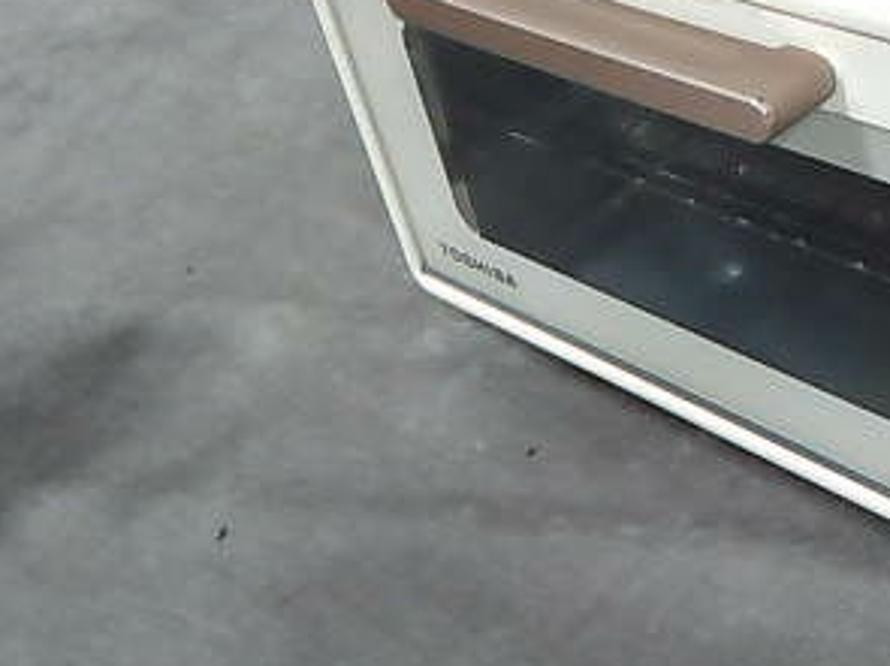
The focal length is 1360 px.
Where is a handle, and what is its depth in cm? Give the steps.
Position in the image: (704, 76)
Edges: (595, 89), (619, 5)
Size in pixels = √((619 - 595)² + (89 - 5)²) = 87 px
Physical size ≈ 2.2 cm
Distance = focal length · physical size / size in pixels = 1360 · 2.2 / 87 = 34.4 cm
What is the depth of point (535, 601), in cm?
47.4
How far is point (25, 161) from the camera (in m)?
0.711
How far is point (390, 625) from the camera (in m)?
0.478
